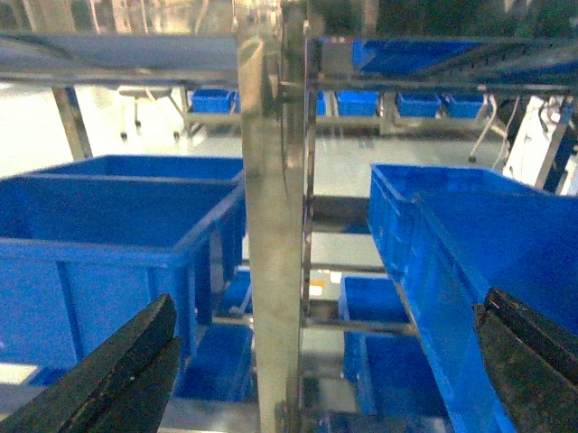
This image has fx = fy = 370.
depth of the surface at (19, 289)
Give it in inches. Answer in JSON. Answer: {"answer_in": 15.8}
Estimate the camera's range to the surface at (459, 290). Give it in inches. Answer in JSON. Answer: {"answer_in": 15.1}
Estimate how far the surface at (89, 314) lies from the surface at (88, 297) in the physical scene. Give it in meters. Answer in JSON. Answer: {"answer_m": 0.023}
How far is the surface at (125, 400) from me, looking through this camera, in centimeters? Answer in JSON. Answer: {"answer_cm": 7.3}
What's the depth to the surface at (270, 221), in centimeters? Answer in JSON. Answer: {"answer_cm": 23.9}
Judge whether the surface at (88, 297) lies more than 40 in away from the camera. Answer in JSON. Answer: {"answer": false}
